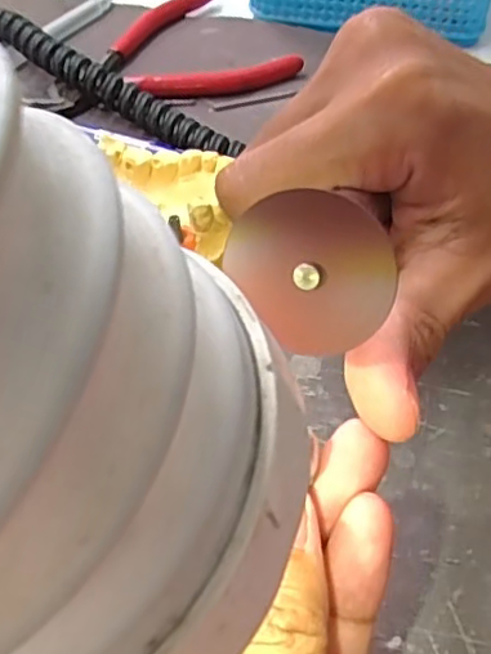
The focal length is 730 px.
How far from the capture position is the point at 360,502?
146 mm

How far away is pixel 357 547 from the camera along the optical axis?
14.3cm

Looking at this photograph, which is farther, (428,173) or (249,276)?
(428,173)

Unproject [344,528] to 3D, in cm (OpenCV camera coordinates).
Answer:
(2.0, 3.9, 14.5)

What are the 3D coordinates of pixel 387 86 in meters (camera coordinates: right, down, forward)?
(0.032, -0.054, 0.159)

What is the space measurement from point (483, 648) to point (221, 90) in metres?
0.254

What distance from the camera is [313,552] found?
135 millimetres

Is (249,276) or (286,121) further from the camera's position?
(286,121)

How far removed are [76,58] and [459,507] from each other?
0.245 metres

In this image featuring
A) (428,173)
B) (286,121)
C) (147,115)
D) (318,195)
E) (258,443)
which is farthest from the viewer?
(147,115)

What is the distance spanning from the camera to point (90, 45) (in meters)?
0.387

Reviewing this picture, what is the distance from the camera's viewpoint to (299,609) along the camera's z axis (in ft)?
0.417

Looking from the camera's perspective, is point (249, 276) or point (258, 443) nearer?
point (258, 443)

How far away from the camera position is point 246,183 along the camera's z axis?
0.174 metres

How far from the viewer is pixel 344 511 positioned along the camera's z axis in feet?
0.480

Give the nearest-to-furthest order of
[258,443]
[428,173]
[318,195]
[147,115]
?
[258,443]
[318,195]
[428,173]
[147,115]

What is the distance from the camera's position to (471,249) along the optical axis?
17.6cm

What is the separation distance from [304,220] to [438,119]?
0.053m

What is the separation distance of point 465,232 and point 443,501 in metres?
0.079

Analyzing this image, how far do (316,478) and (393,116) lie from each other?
8.1cm

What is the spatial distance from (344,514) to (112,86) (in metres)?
0.236

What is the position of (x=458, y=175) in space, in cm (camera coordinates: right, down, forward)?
(5.1, -3.6, 16.8)

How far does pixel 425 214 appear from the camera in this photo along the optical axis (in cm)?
17.5
